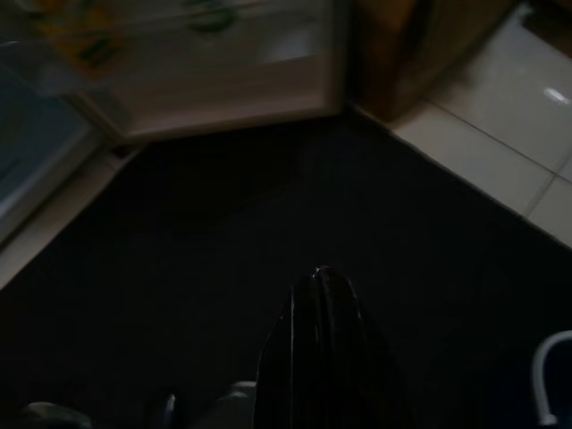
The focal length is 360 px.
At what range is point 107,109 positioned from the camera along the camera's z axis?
68.1cm

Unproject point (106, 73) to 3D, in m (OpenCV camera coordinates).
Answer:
(-0.242, -0.187, 0.484)

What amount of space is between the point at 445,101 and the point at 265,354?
853 mm

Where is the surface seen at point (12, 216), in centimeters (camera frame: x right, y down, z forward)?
(-56.6, 1.1, 74.2)

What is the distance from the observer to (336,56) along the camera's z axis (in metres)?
0.602

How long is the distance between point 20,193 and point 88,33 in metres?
0.465

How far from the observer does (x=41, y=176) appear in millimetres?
742

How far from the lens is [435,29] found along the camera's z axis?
21.91 inches

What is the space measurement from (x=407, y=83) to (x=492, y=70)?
11.48 inches

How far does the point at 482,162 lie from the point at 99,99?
76.5 centimetres

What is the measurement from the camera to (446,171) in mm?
745

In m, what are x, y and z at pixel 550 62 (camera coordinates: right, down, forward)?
(0.608, -0.342, 0.812)

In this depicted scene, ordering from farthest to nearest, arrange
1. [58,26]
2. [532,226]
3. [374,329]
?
1. [532,226]
2. [58,26]
3. [374,329]

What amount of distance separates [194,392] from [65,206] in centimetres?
49.7

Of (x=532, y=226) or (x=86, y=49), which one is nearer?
(x=86, y=49)

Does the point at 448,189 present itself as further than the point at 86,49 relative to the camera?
Yes

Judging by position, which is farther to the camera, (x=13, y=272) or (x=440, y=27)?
(x=13, y=272)

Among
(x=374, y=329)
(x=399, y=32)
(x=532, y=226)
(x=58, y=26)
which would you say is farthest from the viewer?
(x=532, y=226)

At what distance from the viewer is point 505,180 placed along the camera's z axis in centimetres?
72.9

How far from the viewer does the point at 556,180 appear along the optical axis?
0.719m

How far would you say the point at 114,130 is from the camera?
73.2 centimetres

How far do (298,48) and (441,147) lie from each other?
1.429 feet

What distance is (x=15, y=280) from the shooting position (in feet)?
2.460
